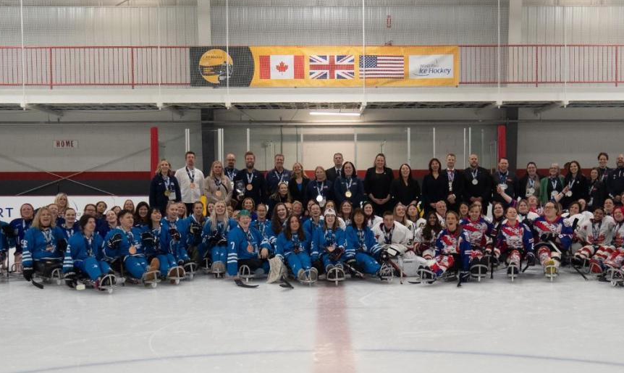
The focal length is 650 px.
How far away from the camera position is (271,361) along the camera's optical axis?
18.7ft

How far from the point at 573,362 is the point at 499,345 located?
29.2 inches

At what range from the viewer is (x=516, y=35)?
60.2 ft

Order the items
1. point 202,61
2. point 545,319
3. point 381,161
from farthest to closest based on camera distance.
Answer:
point 202,61 > point 381,161 > point 545,319

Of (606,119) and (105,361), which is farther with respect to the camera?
(606,119)

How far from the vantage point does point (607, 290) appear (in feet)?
28.5

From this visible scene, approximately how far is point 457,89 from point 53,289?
36.6 feet

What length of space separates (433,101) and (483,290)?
28.7ft

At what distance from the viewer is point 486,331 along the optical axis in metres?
6.58

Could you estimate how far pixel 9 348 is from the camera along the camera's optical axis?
20.7 feet

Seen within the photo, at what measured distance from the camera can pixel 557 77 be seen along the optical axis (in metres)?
18.5

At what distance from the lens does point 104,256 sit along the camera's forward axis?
378 inches

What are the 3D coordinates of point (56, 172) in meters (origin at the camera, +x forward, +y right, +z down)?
(20.58, -7.92, -0.43)

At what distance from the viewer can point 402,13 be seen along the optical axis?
19.4m

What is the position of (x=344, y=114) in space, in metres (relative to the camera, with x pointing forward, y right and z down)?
(19.76, 1.02, -2.20)

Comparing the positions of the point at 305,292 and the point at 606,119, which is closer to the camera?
the point at 305,292

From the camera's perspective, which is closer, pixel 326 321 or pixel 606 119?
pixel 326 321

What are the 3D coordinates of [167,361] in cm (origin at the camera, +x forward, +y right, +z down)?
(576, -126, 153)

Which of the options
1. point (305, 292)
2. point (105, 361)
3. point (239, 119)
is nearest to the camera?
point (105, 361)

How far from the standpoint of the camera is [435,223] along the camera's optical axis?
10002 millimetres

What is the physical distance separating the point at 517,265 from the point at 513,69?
10.5 metres

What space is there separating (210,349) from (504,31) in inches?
644

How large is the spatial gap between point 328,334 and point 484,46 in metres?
12.5
